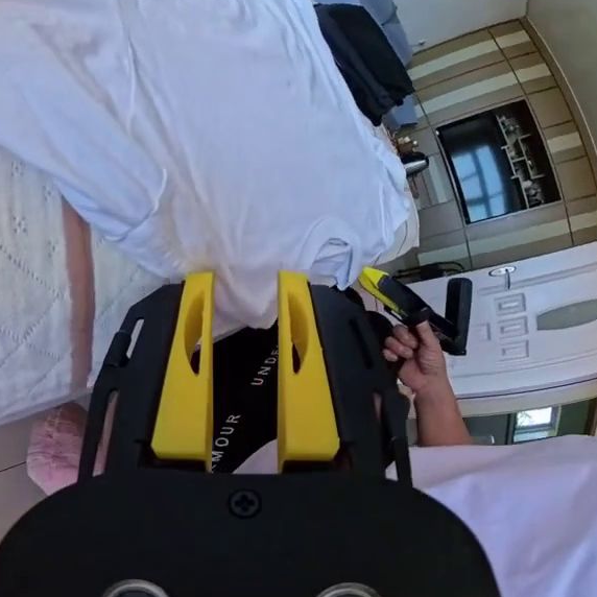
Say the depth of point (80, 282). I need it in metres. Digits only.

0.116

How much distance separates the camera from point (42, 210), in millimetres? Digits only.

91

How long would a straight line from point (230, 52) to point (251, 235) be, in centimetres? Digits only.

19.7

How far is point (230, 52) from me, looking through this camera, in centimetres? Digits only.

22.3

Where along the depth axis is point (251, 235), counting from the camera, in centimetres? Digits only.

21.4

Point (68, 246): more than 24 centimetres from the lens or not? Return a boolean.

false

